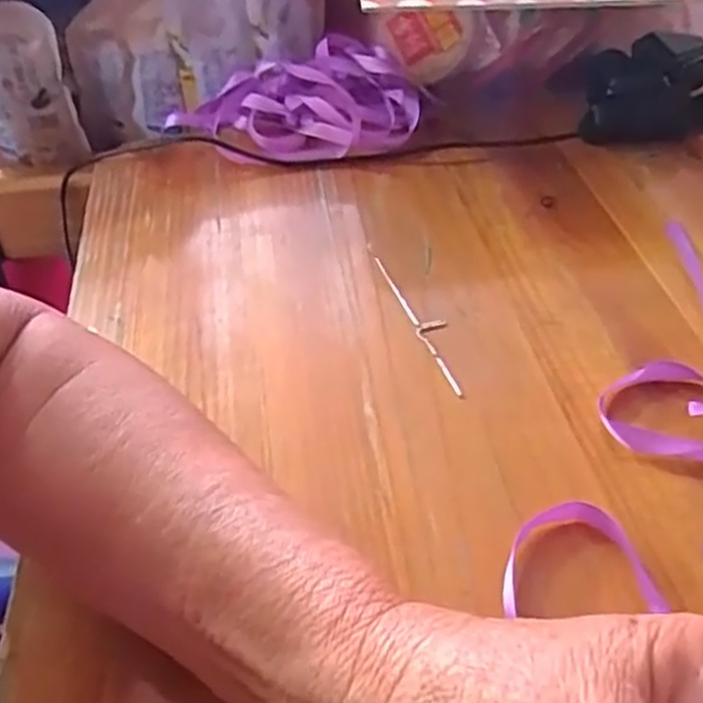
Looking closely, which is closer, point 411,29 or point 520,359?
point 520,359

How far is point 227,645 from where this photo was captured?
205 mm

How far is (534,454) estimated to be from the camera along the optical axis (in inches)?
12.37

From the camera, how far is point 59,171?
0.570 meters

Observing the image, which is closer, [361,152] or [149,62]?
[361,152]

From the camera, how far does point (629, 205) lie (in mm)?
461

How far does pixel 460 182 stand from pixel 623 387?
0.198m

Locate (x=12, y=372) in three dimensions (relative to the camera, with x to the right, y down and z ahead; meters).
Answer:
(-0.111, 0.007, 0.269)

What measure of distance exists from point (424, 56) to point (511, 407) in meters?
0.335

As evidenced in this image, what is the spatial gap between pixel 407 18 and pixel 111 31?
0.209 m

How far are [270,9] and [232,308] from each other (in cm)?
26.1

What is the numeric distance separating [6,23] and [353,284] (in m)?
0.322

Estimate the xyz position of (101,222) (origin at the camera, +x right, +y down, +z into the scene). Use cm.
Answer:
(-14.8, -7.8, 48.0)

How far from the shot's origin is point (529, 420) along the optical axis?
330mm

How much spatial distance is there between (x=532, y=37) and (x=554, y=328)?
0.963ft

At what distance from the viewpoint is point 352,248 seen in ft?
1.421

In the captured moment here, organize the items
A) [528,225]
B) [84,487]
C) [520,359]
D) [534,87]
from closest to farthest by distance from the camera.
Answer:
[84,487]
[520,359]
[528,225]
[534,87]

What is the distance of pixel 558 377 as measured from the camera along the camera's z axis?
34.8 cm

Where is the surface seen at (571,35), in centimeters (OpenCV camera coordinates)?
(15.9, -23.0, 54.8)

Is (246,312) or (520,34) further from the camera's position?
(520,34)

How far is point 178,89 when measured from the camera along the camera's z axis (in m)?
0.584

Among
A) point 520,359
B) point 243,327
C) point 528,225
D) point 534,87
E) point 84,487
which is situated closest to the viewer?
point 84,487

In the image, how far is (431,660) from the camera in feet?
0.525
